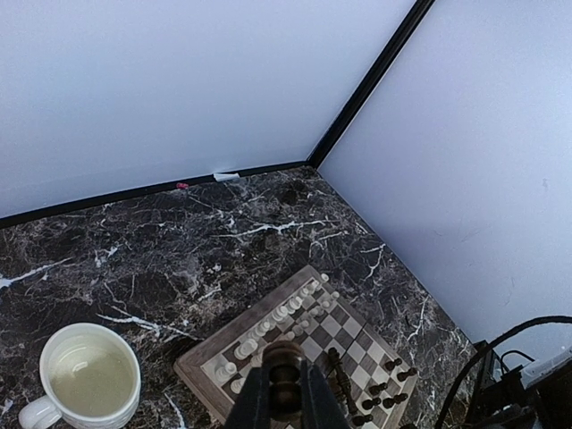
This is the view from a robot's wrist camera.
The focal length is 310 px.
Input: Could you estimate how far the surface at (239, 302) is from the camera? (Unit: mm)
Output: 431mm
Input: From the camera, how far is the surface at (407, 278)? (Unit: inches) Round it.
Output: 27in
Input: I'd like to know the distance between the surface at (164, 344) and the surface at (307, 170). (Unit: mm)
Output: 597mm
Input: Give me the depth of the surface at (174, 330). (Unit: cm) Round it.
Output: 35cm
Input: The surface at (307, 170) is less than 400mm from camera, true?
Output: nope
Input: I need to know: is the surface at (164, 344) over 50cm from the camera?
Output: nope
